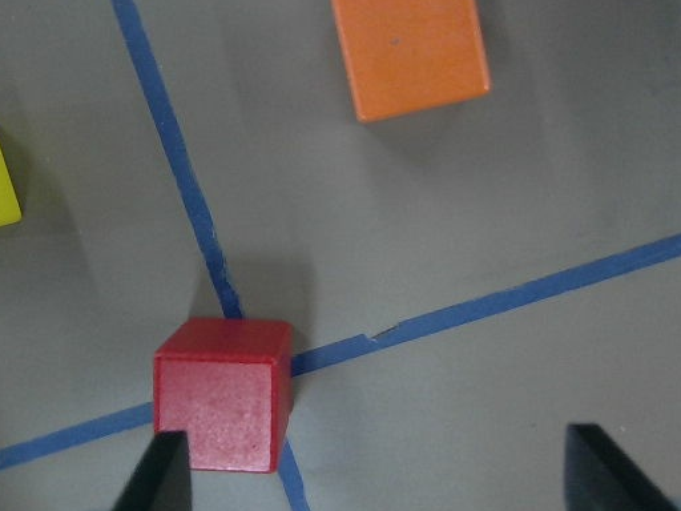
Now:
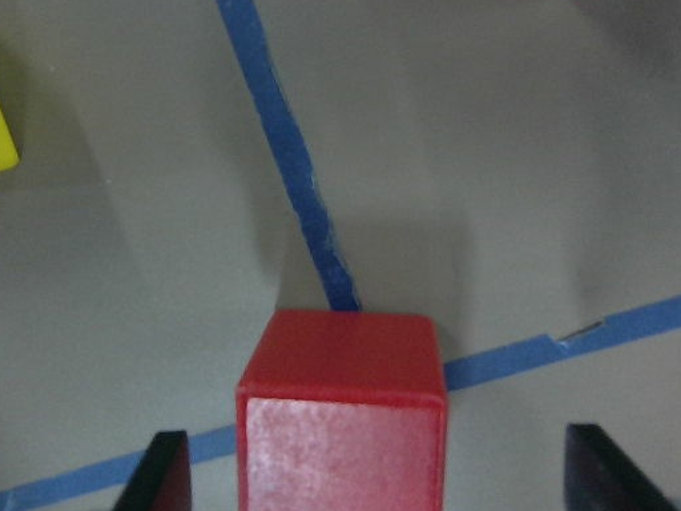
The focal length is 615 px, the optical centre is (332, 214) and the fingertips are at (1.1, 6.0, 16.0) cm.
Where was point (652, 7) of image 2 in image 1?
[413, 133]
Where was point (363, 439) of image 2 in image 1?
[229, 384]
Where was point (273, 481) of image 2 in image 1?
[175, 412]
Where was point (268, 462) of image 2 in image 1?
[172, 400]
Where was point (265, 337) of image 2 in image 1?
[178, 331]
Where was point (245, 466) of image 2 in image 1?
[158, 404]
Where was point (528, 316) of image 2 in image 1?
[351, 322]
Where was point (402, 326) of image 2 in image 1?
[268, 326]
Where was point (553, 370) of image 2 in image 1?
[367, 358]
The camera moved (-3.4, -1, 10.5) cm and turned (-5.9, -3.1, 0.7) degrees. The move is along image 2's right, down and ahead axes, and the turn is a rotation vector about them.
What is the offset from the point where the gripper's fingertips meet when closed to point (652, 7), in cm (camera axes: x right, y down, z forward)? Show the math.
Match in image 1: (413, 133)
Lens distortion: small
Without the rotation = (413, 133) rotated by (5.9, 3.1, -0.7) degrees = (448, 65)
Disparity in x = 448 - 652 = -204 px
Pixels from centre = 448 - 332 = 116 px
Depth = (focal length · move right - pixels from centre · move ahead) / disparity = (615 · (-3.4) - 116 · 10.5) / (-204) = (-2091 - 1218) / (-204) = -3309 / (-204) = 16.2 cm
Right of the camera = (x - centre x) · depth / focal length = (652 - 332) · 16.2 / 615 = 8.4 cm
Down from the camera = (y - centre y) · depth / focal length = (7 - 214) · 16.2 / 615 = -5.5 cm
From the fingertips = (right, down, depth) - fingertips = (8.4, -5.5, 16.2) - (1.1, 6.0, 16.0) = (7.3, -11.5, 0.2) cm
Between the fingers? no
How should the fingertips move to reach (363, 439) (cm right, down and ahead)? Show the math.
Match in image 1: (229, 384)
Lens distortion: small
Without the rotation = (229, 384) rotated by (5.9, 3.1, -0.7) degrees = (267, 317)
Disparity in y = 317 - 439 = -122 px
Pixels from centre = 317 - 214 = 103 px
Depth = (focal length · move down - pixels from centre · move ahead) / disparity = (615 · (-1) - 103 · 10.5) / (-122) = (-615 - 1081.5) / (-122) = -1696.5 / (-122) = 13.9 cm
Right of the camera = (x - centre x) · depth / focal length = (363 - 332) · 13.9 / 615 = 0.7 cm
Down from the camera = (y - centre y) · depth / focal length = (439 - 214) · 13.9 / 615 = 5.1 cm
From the fingertips = (right, down, depth) - fingertips = (0.7, 5.1, 13.9) - (1.1, 6.0, 16.0) = (-0.4, -0.9, -2.1) cm
Between the fingers? maybe
